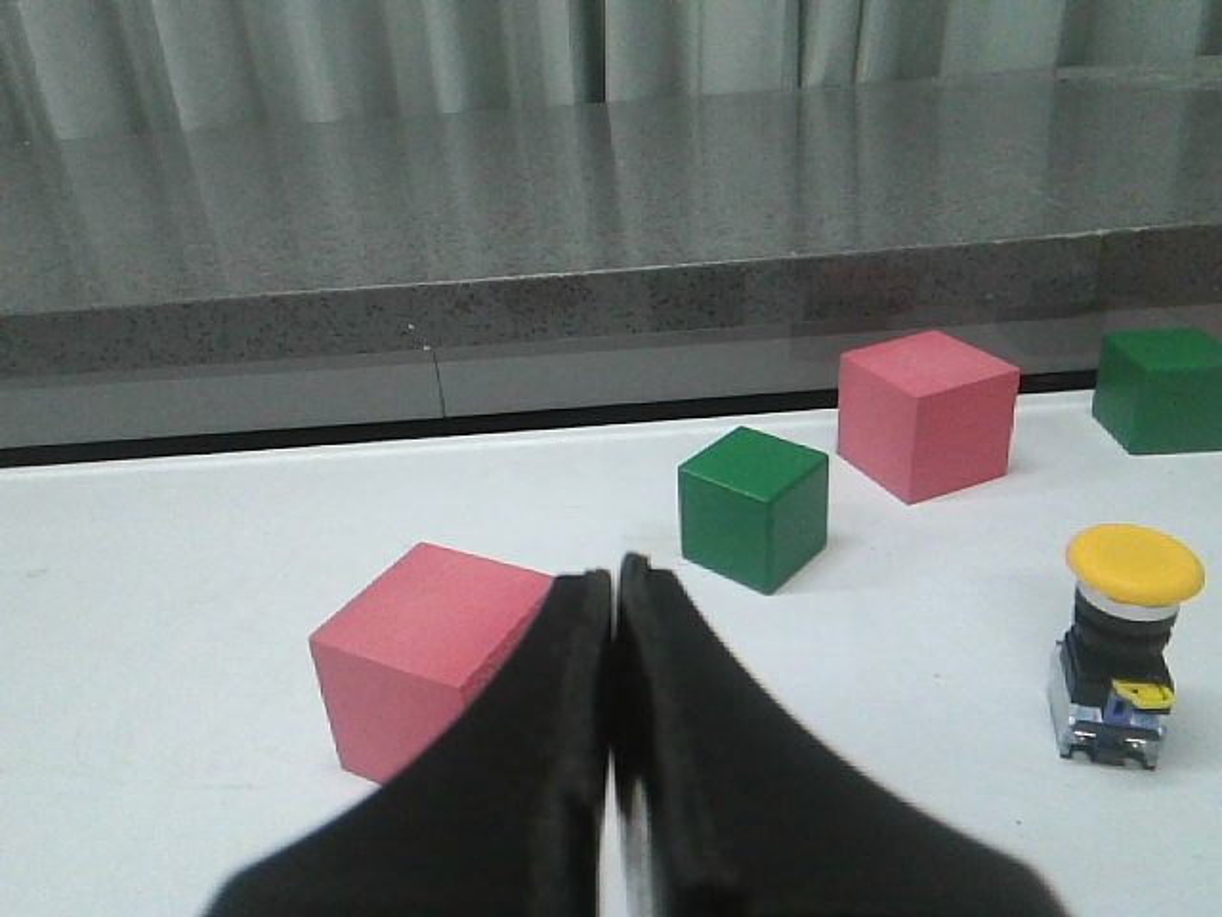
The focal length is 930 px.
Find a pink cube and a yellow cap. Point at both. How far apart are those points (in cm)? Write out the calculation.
Pink cube: pixel (927, 400), depth ~ 42.9 cm
Yellow cap: pixel (1135, 564), depth ~ 28.9 cm
Gap in the image plane ~ 5.5 cm
Depth gap = 42.9 - 28.9 = 14.0 cm
Distance = sqrt(gap in the image plane**2 + depth gap**2) = sqrt(5.5**2 + 14.0**2) = 15.0 cm
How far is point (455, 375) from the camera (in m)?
0.54
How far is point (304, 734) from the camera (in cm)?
34.7
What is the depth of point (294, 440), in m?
0.56
